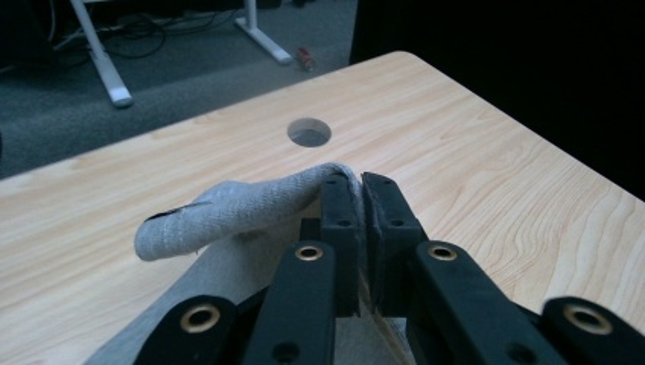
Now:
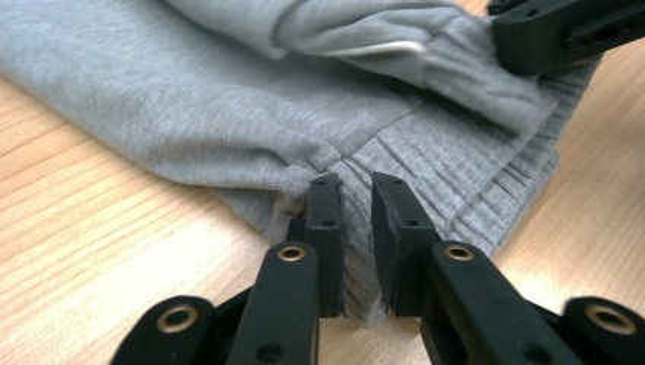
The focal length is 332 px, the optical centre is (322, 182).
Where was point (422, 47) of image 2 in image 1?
out of view
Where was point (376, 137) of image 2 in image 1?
out of view
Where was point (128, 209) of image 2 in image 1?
out of view
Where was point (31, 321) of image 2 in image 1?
out of view
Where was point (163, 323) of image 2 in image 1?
on the gripper
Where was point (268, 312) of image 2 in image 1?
on the gripper
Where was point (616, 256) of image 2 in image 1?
out of view
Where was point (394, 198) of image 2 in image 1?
on the gripper
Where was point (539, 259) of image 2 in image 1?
out of view
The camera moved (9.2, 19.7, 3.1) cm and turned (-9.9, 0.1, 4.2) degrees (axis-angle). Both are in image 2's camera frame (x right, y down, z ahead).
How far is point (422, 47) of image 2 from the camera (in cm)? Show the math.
Same point in image 1: out of view, so can't triangulate
Depth ~ 12.9 cm
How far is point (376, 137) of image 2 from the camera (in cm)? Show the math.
Same point in image 1: out of view, so can't triangulate
Depth ~ 13.1 cm
